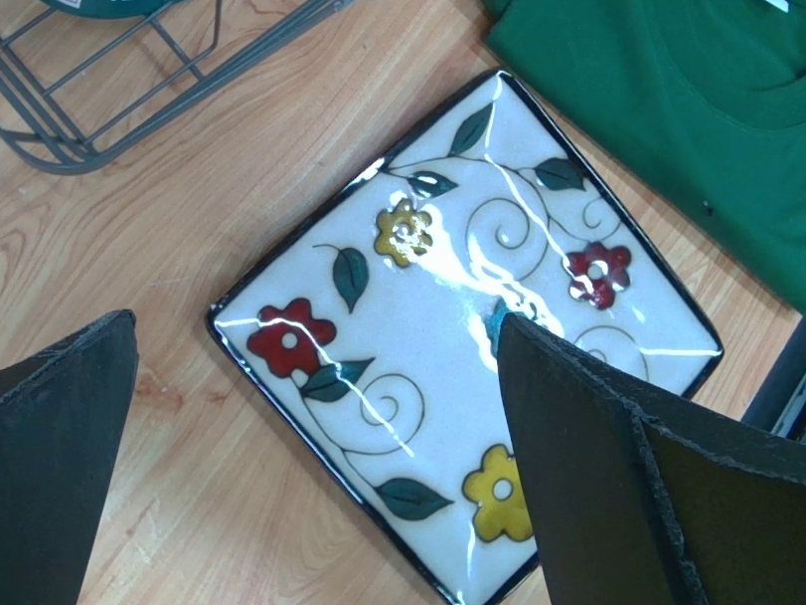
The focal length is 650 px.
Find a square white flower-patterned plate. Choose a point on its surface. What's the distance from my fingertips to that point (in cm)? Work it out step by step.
Where the fingertips would meet: pixel (316, 335), depth ≈ 14.9 cm
Square white flower-patterned plate: pixel (476, 230), depth ≈ 34.7 cm
Forward = object depth - fingertip depth = 34.7 - 14.9 = 19.8 cm
Right of the fingertips ≈ 8.5 cm
Down from the fingertips ≈ -3.1 cm
Total distance = √(forward² + right² + down²) = √(19.8² + 8.5² + (-3.1)²) = 21.8 cm
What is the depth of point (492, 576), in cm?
32.9
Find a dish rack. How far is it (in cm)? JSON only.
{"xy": [70, 120], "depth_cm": 31.8}
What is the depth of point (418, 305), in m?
0.338
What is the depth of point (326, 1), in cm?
34.8
